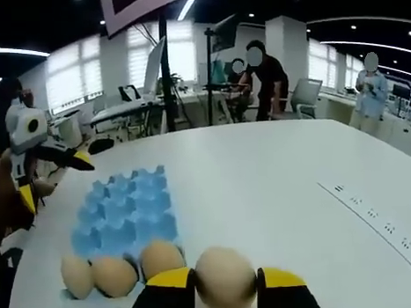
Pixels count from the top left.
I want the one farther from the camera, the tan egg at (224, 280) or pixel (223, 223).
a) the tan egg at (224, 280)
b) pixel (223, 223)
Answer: b
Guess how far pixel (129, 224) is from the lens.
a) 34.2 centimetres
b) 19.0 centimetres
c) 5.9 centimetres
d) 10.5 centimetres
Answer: b
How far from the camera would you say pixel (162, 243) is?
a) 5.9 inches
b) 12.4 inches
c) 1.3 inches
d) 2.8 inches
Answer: a
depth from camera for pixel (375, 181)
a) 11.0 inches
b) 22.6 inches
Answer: a
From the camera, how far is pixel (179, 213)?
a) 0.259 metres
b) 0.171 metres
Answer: a
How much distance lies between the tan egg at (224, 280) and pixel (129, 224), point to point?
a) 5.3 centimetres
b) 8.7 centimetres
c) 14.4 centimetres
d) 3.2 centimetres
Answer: c
